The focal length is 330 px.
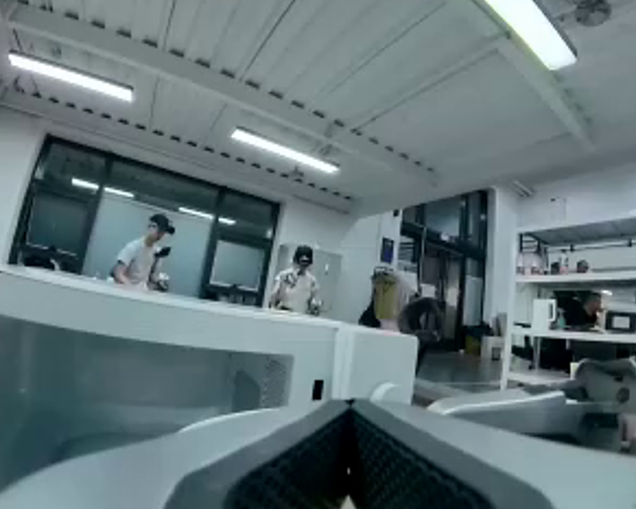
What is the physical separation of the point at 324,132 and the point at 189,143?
1.916m

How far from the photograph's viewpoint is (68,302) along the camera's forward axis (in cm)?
24.9

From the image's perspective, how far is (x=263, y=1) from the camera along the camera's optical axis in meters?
1.828

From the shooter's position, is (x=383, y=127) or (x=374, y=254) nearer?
(x=383, y=127)

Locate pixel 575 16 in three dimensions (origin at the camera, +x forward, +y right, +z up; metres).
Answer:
(1.148, 1.279, 1.217)

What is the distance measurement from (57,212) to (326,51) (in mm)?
3648

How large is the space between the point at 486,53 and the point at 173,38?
2.350 metres

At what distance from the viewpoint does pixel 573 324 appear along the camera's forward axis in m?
2.387

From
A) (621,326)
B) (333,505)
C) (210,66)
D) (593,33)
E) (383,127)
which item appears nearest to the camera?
(333,505)

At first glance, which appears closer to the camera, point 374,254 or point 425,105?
point 425,105

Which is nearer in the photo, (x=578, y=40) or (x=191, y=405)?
(x=191, y=405)

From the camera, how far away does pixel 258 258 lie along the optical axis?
15.915ft

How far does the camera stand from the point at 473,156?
3.251 metres

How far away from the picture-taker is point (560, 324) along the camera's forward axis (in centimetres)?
239.6

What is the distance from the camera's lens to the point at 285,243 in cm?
478.2

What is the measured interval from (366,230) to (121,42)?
3.985m

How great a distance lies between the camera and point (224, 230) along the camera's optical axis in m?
4.635

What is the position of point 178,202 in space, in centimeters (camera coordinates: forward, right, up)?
(431.4, -190.0, 70.1)

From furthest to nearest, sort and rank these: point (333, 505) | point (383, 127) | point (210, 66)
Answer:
point (383, 127)
point (210, 66)
point (333, 505)

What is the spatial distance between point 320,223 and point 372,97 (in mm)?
2534

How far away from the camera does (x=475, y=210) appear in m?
4.415

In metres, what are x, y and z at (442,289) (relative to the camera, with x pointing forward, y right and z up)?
(4.547, 1.797, -0.516)

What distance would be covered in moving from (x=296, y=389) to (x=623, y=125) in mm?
3431
